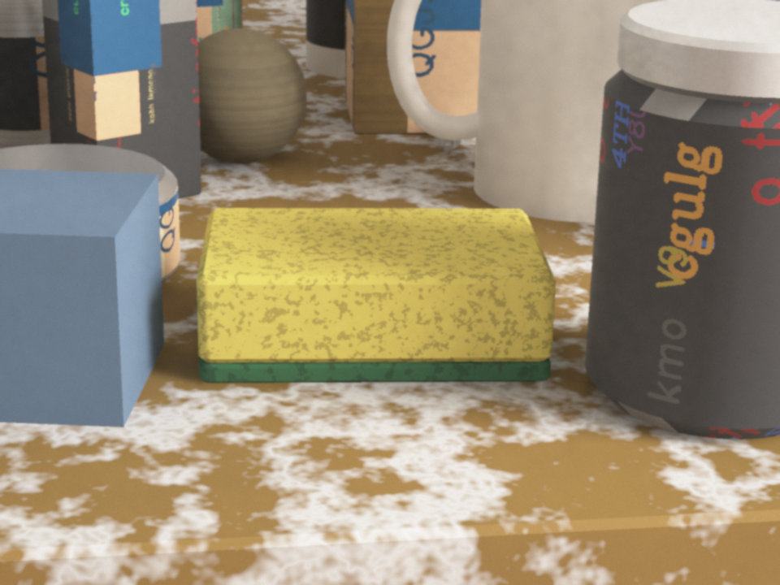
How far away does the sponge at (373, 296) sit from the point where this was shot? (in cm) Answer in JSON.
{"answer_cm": 43.2}
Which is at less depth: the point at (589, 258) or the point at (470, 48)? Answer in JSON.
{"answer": "point at (589, 258)"}
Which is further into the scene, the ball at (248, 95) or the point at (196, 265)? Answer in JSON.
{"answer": "ball at (248, 95)"}
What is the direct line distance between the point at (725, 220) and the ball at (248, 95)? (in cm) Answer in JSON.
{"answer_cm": 28.1}
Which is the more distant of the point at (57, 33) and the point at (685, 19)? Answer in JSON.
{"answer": "point at (57, 33)"}
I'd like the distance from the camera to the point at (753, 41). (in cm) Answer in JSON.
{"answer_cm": 37.5}
